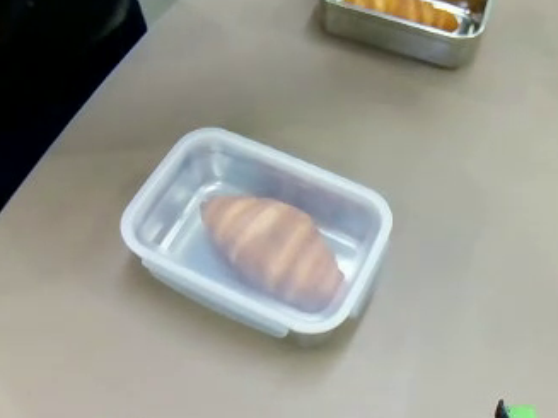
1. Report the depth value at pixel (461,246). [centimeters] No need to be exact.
about 52 cm
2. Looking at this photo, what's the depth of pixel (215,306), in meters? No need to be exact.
about 0.48 m
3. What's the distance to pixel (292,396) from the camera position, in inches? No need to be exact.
about 18 in
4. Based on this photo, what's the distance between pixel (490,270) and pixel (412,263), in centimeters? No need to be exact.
about 7 cm
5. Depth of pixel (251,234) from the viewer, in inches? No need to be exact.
about 19 in
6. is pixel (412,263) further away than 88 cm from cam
no
